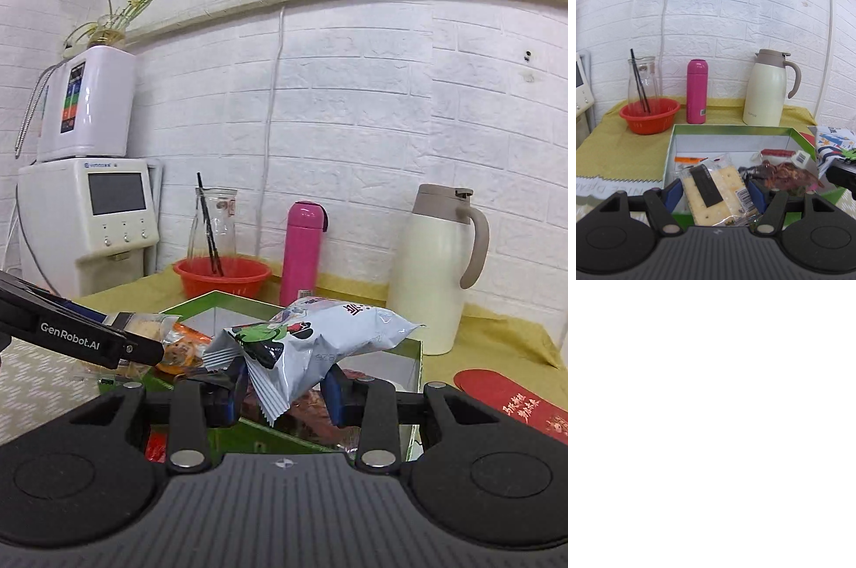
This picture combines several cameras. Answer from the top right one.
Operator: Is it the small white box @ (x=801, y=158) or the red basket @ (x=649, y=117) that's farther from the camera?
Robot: The red basket.
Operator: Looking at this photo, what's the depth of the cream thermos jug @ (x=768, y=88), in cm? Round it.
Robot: 45 centimeters.
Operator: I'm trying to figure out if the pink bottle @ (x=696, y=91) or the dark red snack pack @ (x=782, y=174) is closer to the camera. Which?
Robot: The dark red snack pack.
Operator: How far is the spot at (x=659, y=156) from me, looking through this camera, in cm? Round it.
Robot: 33 centimeters.
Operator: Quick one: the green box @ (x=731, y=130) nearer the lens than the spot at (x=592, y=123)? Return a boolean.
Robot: True
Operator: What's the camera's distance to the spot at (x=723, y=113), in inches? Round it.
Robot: 22 inches.
